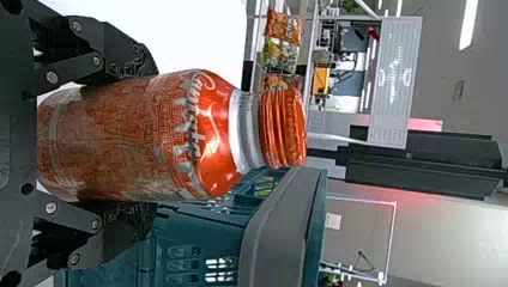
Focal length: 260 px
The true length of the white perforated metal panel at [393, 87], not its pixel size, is 67.6 centimetres.
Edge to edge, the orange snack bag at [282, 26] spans 13.8 centimetres.
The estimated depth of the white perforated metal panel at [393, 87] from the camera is 136.9 centimetres.
